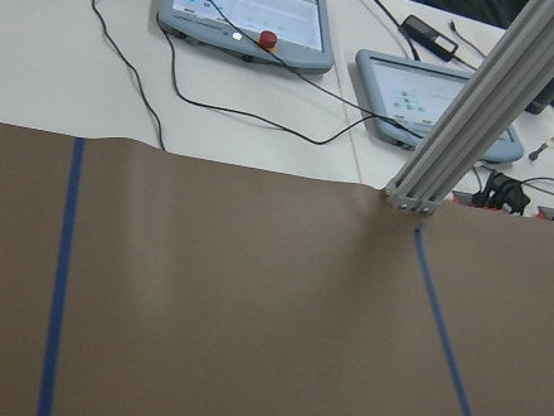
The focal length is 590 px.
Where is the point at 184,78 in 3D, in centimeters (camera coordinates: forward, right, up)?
(90.1, -14.0, 19.6)

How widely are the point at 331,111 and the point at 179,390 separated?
601 millimetres

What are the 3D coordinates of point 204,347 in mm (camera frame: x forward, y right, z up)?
(532, -66, -127)

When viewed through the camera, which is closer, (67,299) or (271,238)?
(67,299)

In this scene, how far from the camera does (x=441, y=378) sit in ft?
1.962

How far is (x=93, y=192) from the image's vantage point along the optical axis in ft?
1.942

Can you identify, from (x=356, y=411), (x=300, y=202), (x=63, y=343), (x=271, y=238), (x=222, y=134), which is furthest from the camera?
(x=222, y=134)

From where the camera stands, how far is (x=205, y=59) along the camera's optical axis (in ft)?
3.109

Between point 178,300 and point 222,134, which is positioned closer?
point 178,300

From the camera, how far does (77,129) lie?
2.529 feet

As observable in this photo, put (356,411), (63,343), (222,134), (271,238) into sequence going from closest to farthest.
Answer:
(63,343)
(356,411)
(271,238)
(222,134)

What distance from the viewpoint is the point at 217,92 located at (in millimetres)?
909

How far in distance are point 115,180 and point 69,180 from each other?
0.044 metres

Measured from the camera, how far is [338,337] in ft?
1.925

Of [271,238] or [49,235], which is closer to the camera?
[49,235]

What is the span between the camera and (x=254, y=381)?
527 mm

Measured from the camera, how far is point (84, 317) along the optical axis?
1.679ft

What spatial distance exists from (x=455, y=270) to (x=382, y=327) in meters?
0.146

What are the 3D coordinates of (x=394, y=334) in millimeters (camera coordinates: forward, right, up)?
(611, 124, -134)

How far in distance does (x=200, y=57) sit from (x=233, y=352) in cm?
55.9

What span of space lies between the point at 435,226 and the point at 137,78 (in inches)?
18.59

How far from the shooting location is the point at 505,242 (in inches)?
30.09

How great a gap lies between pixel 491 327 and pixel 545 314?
93mm
